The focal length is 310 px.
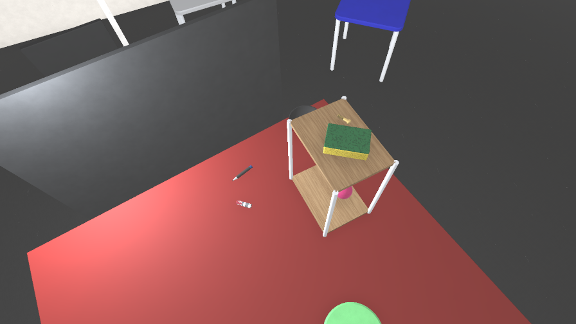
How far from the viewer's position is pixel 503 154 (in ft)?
6.50

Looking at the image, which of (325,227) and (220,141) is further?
(220,141)

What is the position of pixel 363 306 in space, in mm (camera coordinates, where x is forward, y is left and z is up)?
(839, -204, -389)

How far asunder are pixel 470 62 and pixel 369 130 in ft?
7.15

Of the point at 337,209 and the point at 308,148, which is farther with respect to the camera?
the point at 337,209

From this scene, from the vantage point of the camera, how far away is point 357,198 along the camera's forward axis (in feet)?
3.29

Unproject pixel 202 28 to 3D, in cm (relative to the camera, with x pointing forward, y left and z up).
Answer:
(111.6, 30.8, 47.8)

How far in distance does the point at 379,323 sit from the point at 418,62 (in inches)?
84.31

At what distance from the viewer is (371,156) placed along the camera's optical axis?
2.390 feet

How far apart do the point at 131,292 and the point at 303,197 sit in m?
0.57

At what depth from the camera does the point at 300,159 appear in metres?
1.09

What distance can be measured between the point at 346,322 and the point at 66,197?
4.162 feet

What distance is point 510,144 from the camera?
201.8 centimetres

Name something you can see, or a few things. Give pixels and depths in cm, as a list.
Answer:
- sponge [347,141]: 71.0 cm

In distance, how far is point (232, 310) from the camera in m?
0.86

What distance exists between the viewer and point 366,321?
2.691ft

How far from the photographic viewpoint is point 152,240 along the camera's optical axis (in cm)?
96.2
